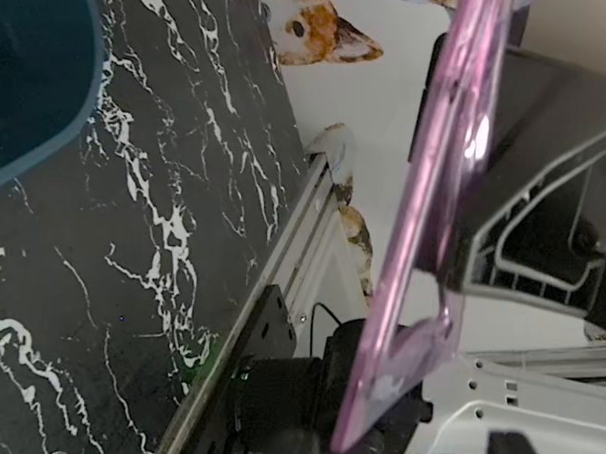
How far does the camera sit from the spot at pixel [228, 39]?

54.0 centimeters

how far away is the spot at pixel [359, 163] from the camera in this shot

73.9 centimeters

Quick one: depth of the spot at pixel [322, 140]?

73.3 centimeters

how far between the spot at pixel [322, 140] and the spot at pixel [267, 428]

34.3 centimeters

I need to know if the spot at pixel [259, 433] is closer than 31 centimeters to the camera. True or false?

false

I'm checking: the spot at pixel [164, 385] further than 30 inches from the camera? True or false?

false

